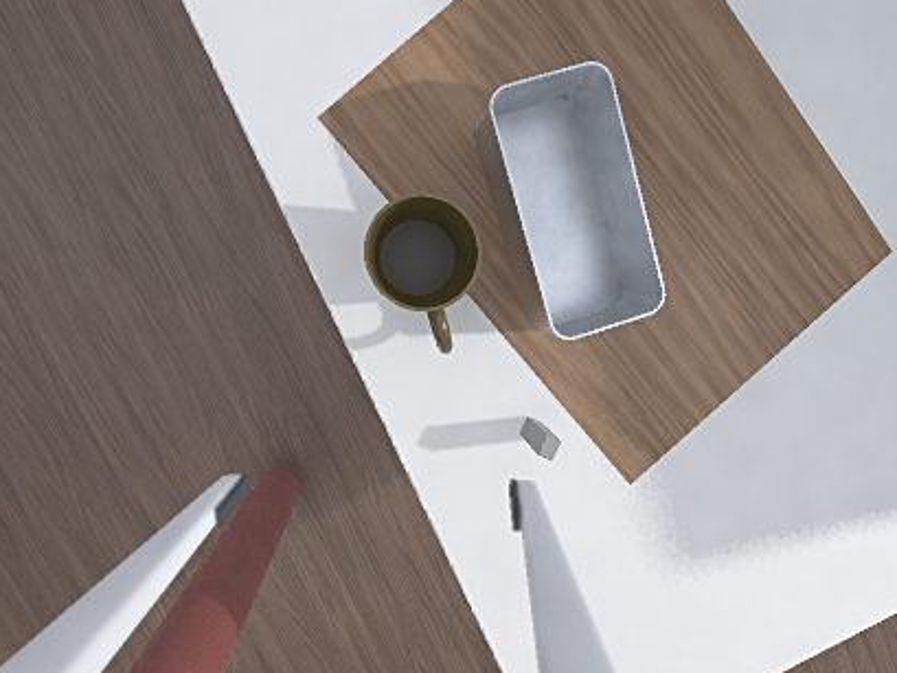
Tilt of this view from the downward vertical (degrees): 7°
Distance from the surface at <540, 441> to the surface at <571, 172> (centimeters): 22.1 centimeters
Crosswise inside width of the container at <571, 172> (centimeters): 8.5 centimeters
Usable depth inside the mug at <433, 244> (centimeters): 9.1 centimeters
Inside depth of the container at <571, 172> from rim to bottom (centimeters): 8.0 centimeters
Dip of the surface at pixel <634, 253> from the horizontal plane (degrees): 90°
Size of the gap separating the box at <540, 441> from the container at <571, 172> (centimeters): 7.4 centimeters
